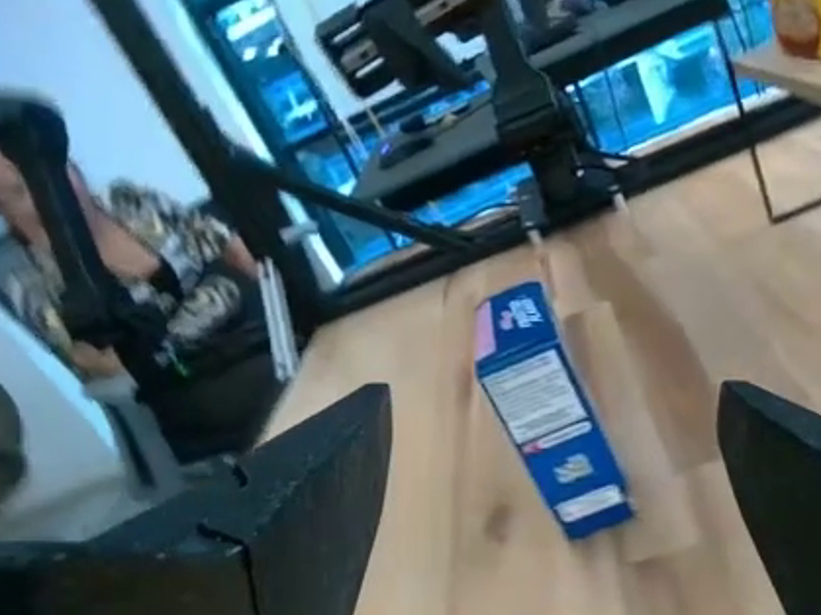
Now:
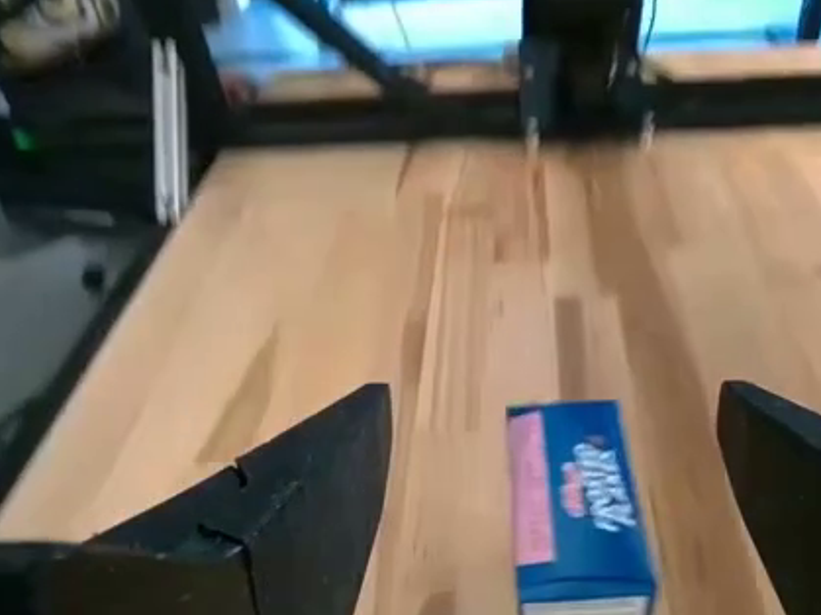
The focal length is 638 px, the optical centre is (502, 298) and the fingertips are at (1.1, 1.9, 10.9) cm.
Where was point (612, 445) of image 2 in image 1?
[530, 297]
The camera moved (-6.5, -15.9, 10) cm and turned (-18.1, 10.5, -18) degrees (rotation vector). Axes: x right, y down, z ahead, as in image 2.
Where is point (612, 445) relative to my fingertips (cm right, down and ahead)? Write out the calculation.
Match in image 1: (530, 297)
Lens distortion: small
Without the rotation = (530, 297) rotated by (18.1, -10.5, 18) degrees = (444, 81)
Disparity in y = 81 - 445 = -364 px
Pixels from centre = 81 - 298 = -217 px
Depth = (focal length * move down - pixels from centre * move ahead) / disparity = (638 * (-15.9) - (-217) * 10) / (-364) = (-10144.2 - (-2170)) / (-364) = -7974.2 / (-364) = 21.9 cm
Right of the camera = (x - centre x) * depth / focal length = (612 - 502) * 21.9 / 638 = 3.8 cm
Down from the camera = (y - centre y) * depth / focal length = (445 - 298) * 21.9 / 638 = 5.0 cm
Offset = (right, down, depth) - fingertips = (3.8, 5.0, 21.9) - (1.1, 1.9, 10.9) = (2.7, 3.1, 11.0) cm
Between the fingers? no
